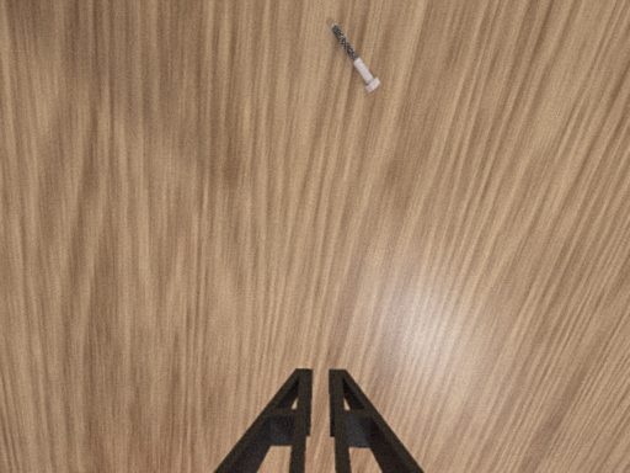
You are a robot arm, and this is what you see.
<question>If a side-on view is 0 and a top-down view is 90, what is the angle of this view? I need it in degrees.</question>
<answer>69°.</answer>
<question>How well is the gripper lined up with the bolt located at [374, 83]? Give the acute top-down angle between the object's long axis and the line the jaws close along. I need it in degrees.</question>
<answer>51°.</answer>
